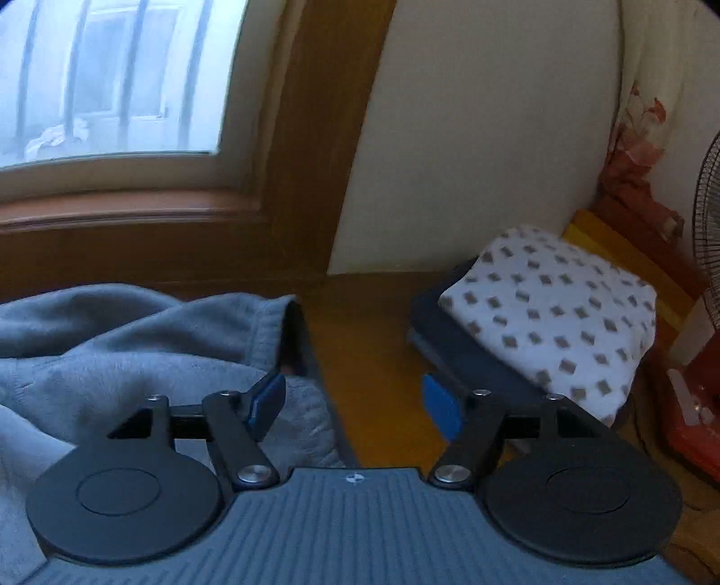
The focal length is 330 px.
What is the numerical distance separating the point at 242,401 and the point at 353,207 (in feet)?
1.228

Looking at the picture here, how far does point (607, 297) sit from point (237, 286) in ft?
1.403

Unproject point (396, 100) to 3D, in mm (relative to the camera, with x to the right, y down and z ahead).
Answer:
(52, -250, 364)

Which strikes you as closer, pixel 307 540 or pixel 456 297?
pixel 307 540

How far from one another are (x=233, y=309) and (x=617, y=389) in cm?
34.0

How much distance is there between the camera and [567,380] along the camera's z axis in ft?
0.778

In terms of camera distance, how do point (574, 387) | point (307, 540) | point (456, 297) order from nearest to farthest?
point (307, 540) → point (574, 387) → point (456, 297)

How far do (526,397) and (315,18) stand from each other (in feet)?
1.442

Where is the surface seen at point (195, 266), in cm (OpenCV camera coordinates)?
(-20.3, -4.1, 38.8)

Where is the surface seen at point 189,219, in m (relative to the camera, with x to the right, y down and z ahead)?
(-0.198, -0.094, 0.355)

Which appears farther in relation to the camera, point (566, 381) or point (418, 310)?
point (418, 310)

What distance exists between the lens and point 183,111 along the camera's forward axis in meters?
0.381

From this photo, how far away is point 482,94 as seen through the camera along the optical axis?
39.4 cm

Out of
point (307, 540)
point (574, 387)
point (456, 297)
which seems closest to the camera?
point (307, 540)

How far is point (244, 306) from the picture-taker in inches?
10.73

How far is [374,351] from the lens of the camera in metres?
0.354

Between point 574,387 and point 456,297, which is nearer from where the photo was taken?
point 574,387

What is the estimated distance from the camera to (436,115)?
1.299 feet

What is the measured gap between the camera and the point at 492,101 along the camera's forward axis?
40.6 cm

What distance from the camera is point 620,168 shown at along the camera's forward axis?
1.767 feet

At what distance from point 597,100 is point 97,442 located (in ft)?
2.696

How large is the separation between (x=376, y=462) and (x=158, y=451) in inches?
8.37

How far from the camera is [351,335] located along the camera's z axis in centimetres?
36.9
